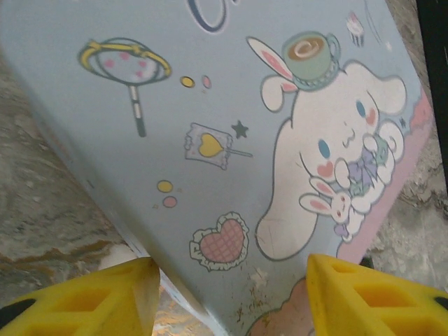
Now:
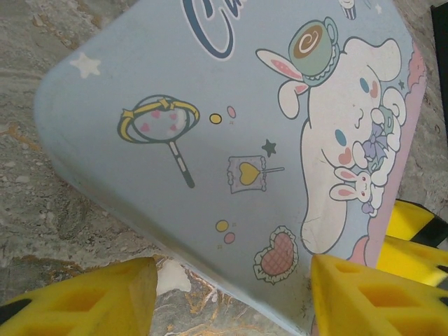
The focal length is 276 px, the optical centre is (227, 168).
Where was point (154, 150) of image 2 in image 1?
moved
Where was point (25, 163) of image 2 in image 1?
out of view
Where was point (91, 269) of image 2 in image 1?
[23, 261]
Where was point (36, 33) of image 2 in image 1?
out of view
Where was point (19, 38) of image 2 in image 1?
out of view
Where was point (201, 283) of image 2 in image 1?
hidden
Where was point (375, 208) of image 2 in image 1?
moved
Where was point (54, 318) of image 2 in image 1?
on the gripper
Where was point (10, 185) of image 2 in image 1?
out of view
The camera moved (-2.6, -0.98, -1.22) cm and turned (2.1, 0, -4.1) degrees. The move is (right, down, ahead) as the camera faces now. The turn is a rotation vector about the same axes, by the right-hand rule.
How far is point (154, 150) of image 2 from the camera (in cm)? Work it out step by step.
Match in image 1: it moved, so can't triangulate
Depth ~ 7.0 cm
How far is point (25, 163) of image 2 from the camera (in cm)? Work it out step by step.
Match in image 1: out of view, so can't triangulate
Depth ~ 11.6 cm
